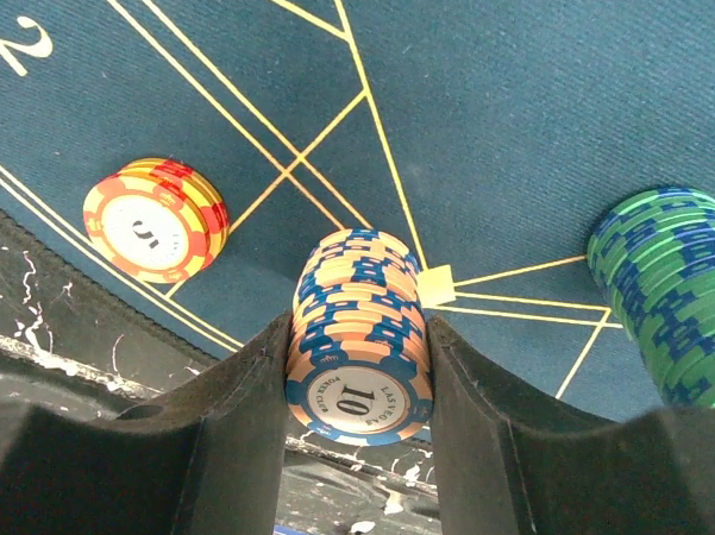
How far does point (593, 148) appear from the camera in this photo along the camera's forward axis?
129mm

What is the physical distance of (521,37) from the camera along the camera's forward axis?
115 millimetres

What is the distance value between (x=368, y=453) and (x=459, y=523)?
0.15m

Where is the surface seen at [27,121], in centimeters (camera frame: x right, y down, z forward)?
(-10.0, -4.4, 14.1)

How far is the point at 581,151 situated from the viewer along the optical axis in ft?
0.43

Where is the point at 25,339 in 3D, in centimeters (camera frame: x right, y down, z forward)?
(-14.8, 3.2, 20.9)

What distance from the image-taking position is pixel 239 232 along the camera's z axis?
15.8 cm

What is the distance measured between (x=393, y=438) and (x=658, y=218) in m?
0.09

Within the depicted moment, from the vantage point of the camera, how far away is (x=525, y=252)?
0.15 metres

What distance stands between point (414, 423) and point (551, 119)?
0.297 feet

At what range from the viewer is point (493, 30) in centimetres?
11.5

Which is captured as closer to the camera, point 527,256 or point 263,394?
point 263,394

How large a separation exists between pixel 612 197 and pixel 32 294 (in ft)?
0.72

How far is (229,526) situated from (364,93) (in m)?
0.11

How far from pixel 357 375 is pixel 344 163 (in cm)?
6.3

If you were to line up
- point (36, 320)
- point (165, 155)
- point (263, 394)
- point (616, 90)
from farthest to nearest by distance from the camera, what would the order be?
1. point (36, 320)
2. point (165, 155)
3. point (616, 90)
4. point (263, 394)

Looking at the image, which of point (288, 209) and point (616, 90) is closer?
point (616, 90)

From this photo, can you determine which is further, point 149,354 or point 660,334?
point 149,354

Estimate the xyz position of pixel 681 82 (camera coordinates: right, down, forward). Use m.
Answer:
(0.083, -0.048, 0.117)

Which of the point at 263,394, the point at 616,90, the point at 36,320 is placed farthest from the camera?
the point at 36,320

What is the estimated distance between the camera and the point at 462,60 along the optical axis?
119 millimetres

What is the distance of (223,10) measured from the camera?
0.12 m

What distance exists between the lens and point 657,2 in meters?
0.11
